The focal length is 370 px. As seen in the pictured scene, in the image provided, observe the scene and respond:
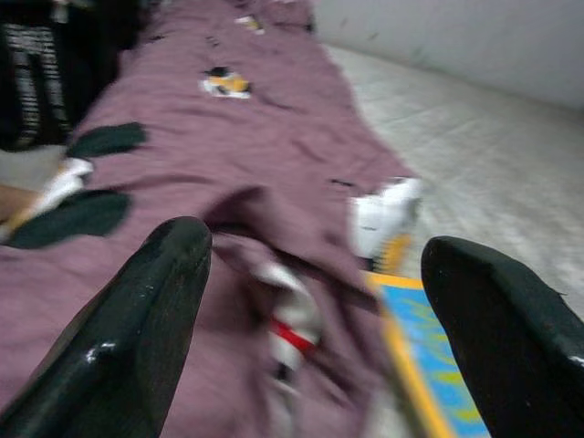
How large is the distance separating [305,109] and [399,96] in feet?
1.537

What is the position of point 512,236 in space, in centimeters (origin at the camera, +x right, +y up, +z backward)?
(31.0, -2.8, -52.0)

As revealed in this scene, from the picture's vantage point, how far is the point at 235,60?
777 mm

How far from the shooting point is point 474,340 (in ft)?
0.251

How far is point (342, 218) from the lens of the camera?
33.5 centimetres

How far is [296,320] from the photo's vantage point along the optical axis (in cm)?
18.2

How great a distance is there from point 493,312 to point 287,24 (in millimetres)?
1244

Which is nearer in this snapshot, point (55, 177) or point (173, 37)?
point (55, 177)

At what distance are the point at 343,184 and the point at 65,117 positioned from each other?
2.992 ft

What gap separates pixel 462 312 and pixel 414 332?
0.235m

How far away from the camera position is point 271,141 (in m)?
0.515

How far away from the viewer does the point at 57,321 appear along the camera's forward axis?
0.703 ft

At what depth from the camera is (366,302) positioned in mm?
202

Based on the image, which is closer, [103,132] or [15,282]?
[15,282]

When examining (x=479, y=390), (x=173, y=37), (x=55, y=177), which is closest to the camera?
(x=479, y=390)

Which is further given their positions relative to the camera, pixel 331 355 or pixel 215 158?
pixel 215 158

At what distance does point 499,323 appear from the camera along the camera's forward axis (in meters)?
0.068

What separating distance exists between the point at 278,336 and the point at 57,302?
14.4 cm

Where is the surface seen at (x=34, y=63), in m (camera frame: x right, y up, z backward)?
(-0.647, 0.384, -0.921)

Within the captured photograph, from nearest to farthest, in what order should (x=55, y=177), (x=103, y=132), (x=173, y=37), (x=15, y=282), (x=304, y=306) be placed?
1. (x=304, y=306)
2. (x=15, y=282)
3. (x=55, y=177)
4. (x=103, y=132)
5. (x=173, y=37)

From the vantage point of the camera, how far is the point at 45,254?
26.1 cm

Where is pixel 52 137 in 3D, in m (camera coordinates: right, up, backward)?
(-0.676, 0.224, -1.032)

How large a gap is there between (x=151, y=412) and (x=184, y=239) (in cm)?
3.5
